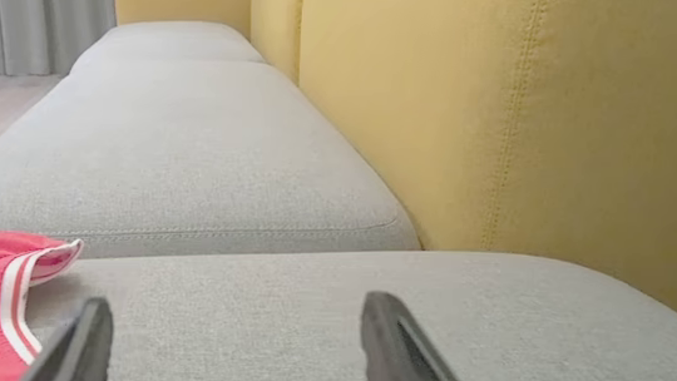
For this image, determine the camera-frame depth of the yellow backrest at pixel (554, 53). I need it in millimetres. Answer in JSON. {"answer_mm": 594}
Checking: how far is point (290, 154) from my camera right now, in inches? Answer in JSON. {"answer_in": 30.9}
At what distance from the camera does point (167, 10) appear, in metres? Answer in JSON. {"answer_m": 2.672}
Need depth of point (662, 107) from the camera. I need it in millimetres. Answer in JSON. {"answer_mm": 617}
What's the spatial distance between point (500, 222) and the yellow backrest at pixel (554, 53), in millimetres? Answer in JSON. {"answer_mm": 163}
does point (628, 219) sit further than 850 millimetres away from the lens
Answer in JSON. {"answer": false}
